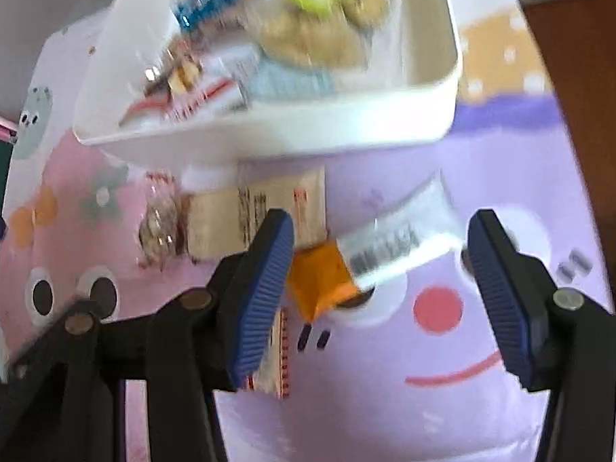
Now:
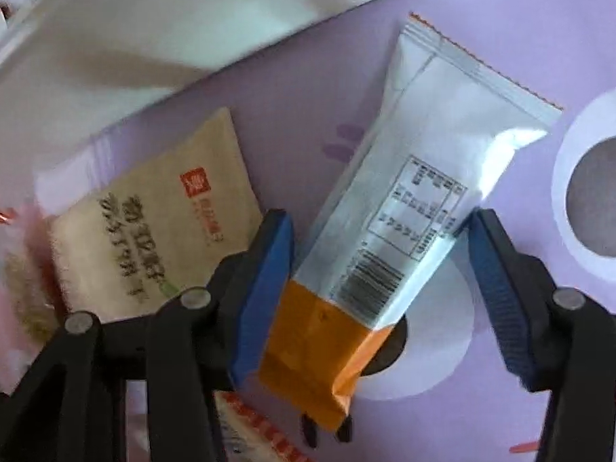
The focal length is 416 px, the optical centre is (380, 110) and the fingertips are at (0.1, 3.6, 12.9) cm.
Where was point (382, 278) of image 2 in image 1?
[370, 262]
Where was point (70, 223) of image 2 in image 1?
[209, 198]
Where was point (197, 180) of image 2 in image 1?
[301, 195]
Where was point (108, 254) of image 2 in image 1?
[235, 217]
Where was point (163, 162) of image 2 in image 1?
[285, 182]
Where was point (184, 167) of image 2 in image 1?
[296, 188]
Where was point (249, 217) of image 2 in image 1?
[321, 220]
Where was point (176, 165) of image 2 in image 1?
[292, 185]
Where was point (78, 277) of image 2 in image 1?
[202, 225]
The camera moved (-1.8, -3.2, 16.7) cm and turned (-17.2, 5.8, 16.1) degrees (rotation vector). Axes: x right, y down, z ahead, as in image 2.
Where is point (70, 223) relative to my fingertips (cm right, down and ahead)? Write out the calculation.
Same point in image 1: (209, 198)
Lens distortion: too large to triangulate
Depth by eye ≈ 13.9 cm
Right of the camera ≈ -13.5 cm
Down from the camera ≈ 4.9 cm
Offset = (right, down, depth) - fingertips = (-13.5, 4.9, 13.9) - (0.1, 3.6, 12.9) = (-13.6, 1.3, 1.0) cm
Between the fingers? no
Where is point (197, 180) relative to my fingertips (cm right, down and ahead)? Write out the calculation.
Same point in image 1: (301, 195)
Lens distortion: noticeable, but triangulation still works here
With the camera's turn undone = (301, 195) rotated by (17.2, -5.8, -16.1) degrees = (268, 95)
Disparity in y = 95 - 180 = -85 px
Pixels from centre = 95 - 110 = -15 px
Depth = (focal length · move down - pixels from centre · move ahead) / disparity = (416 · (-3.2) - (-15) · 16.7) / (-85) = (-1331.2 - (-250.5)) / (-85) = -1080.7 / (-85) = 12.7 cm
Right of the camera ≈ -6.1 cm
Down from the camera ≈ 2.3 cm
Offset = (right, down, depth) - fingertips = (-6.1, 2.3, 12.7) - (0.1, 3.6, 12.9) = (-6.2, -1.3, -0.2) cm
Between the fingers? no
